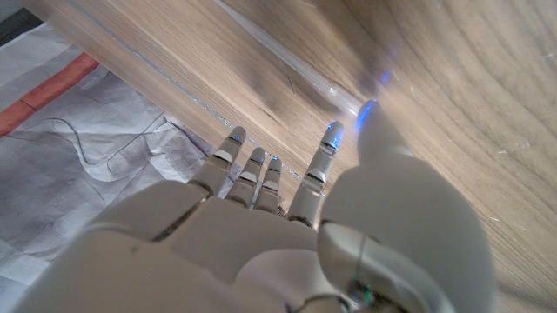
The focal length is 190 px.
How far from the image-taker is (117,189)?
0.487 meters

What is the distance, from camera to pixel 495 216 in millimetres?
174

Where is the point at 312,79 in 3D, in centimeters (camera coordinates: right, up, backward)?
(2.5, 6.4, -15.9)

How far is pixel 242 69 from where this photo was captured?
7.85 inches

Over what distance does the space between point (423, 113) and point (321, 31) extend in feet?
0.278

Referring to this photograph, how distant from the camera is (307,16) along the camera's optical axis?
119 millimetres

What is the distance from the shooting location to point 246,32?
6.14 inches

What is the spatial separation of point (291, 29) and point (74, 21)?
0.464 m

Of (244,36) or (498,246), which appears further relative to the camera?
(498,246)

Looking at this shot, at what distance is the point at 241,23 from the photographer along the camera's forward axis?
151 mm

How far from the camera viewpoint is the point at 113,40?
0.325m

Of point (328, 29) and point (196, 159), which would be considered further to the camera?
point (196, 159)

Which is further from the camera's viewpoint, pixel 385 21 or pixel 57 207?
pixel 57 207

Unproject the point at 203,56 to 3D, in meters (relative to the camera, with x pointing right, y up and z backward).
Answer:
(-0.089, 0.111, -0.218)

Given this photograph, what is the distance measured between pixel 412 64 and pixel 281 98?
11.9 cm

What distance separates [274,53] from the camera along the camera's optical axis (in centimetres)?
15.8

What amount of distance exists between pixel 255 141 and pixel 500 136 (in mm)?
293
